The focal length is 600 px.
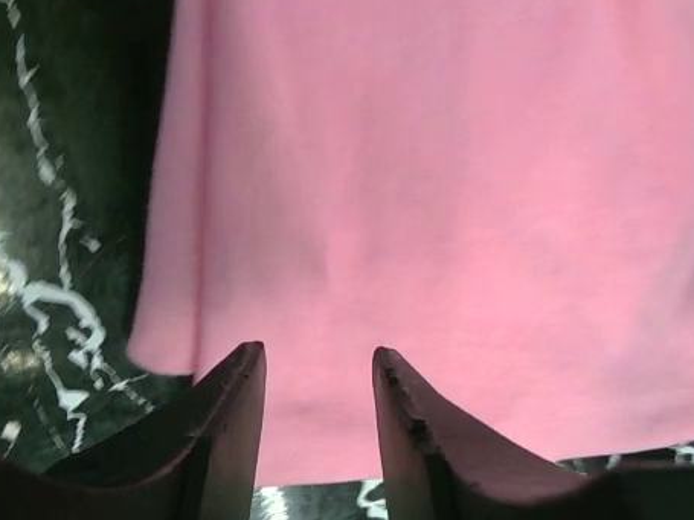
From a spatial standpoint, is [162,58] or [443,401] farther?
[162,58]

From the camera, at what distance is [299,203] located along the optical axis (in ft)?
0.551

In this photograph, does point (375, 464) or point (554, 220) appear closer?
point (554, 220)

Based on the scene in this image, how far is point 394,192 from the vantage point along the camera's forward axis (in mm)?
175

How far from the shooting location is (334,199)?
0.170 m

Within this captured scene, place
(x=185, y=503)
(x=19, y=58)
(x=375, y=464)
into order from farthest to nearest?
1. (x=375, y=464)
2. (x=19, y=58)
3. (x=185, y=503)

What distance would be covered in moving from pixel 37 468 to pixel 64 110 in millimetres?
117

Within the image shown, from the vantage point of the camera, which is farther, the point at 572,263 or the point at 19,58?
the point at 572,263

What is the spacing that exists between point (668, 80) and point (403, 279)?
0.330 ft

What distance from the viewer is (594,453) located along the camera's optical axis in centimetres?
24.3

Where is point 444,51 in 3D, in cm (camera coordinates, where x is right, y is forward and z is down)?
(2.6, 16.3, -5.6)

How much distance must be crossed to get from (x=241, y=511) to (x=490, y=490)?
7.1cm

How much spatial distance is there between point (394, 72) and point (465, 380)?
0.106m

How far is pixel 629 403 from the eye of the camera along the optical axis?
23.6 centimetres

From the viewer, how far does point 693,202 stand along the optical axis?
0.667ft

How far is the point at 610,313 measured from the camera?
212 millimetres

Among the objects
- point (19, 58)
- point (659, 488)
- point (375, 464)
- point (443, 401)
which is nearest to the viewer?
point (659, 488)

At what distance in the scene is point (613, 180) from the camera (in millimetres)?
192

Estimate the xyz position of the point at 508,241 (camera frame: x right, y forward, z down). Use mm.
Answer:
(51, 190, -6)

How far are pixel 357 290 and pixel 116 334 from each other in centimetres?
7.5

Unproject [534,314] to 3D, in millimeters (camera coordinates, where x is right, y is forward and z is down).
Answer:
(63, 202, 19)

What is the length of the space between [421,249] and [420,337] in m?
0.031

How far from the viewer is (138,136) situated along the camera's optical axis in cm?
15.7
